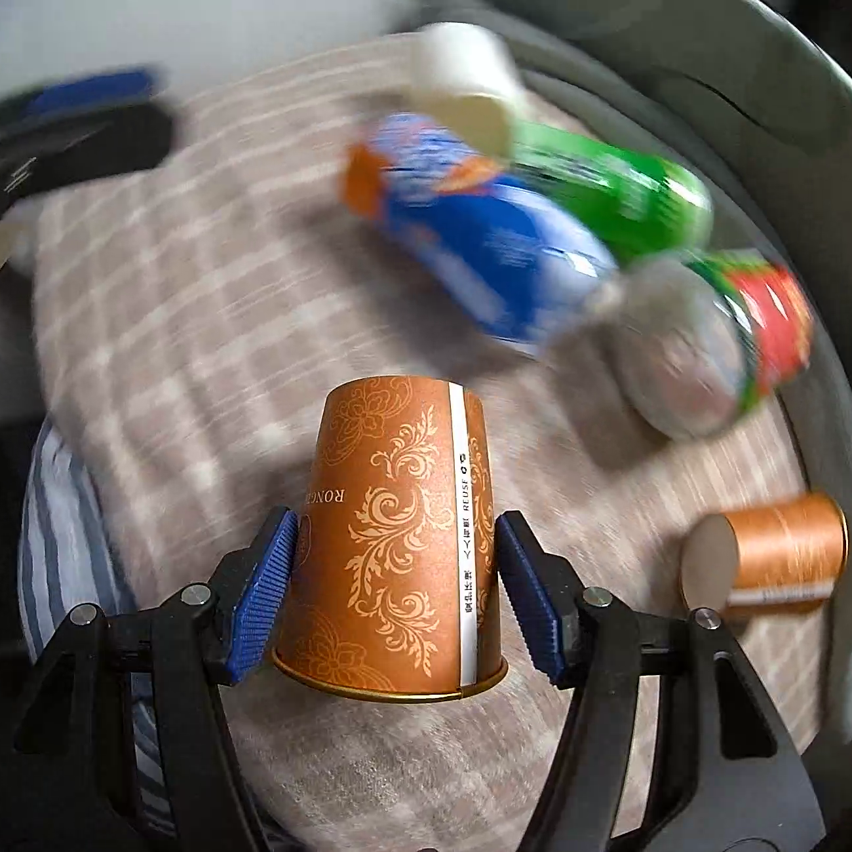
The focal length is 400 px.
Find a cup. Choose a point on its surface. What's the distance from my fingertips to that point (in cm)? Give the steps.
Where the fingertips would meet: at (395, 525), depth: about 12.9 cm
Cup: at (390, 605), depth: about 8.4 cm
Forward = object depth - fingertip depth = 8.4 - 12.9 = -4.5 cm
Right of the fingertips: about -0.1 cm
Down from the fingertips: about 0.7 cm
Distance = sqrt(forward^2 + right^2 + down^2) = sqrt((-4.5)^2 + (-0.1)^2 + 0.7^2) = 4.6 cm
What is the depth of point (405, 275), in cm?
19.3
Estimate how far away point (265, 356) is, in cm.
18.0
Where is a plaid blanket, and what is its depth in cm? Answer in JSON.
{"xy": [212, 291], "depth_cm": 18.9}
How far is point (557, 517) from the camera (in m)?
0.164
